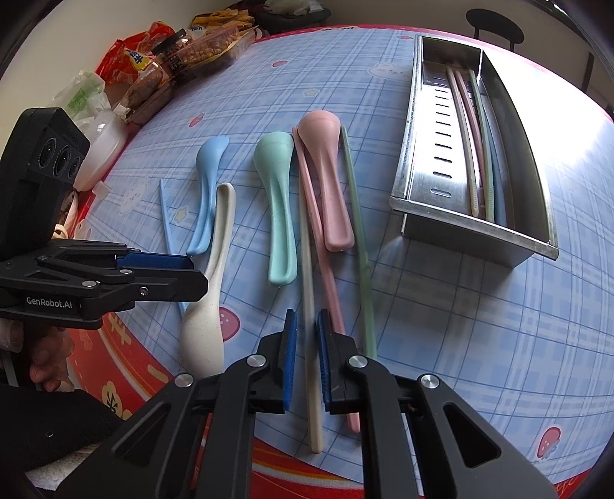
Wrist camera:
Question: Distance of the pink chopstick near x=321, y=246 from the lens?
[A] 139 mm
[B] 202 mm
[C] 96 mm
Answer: [A]

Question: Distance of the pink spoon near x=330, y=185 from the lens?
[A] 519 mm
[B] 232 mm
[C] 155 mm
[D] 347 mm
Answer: [C]

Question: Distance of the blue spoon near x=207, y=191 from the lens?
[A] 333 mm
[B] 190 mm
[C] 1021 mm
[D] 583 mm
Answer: [B]

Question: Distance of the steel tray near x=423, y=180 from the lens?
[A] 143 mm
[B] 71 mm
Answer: [A]

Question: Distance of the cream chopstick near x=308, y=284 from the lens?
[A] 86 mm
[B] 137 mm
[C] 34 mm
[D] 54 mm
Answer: [B]

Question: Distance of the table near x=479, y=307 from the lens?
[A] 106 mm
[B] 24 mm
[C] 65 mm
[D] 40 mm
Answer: [A]

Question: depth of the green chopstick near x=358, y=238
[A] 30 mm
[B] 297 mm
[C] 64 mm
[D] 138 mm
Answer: [D]

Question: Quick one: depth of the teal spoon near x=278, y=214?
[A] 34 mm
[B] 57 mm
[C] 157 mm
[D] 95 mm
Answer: [C]

